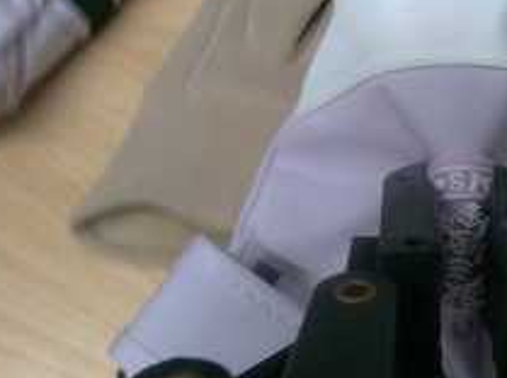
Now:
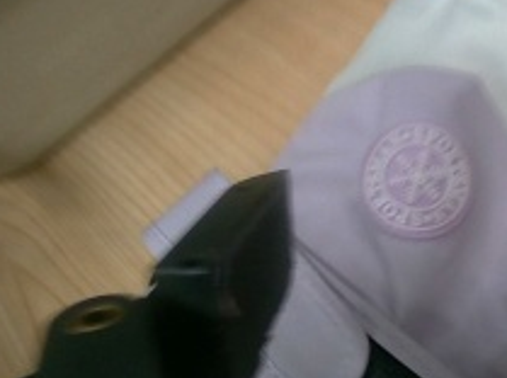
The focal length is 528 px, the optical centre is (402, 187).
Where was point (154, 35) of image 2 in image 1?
out of view
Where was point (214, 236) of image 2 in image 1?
on the gripper
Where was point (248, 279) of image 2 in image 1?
on the gripper
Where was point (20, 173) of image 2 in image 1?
out of view
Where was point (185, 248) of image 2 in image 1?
on the gripper
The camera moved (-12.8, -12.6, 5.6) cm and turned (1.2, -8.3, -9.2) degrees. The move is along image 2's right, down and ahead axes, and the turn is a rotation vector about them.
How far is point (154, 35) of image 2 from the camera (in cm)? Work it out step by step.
In image 1: out of view, so can't triangulate
Estimated depth ≈ 25.3 cm
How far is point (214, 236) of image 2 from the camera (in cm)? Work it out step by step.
In image 1: it moves with the camera, so can't triangulate
Estimated depth ≈ 7.5 cm
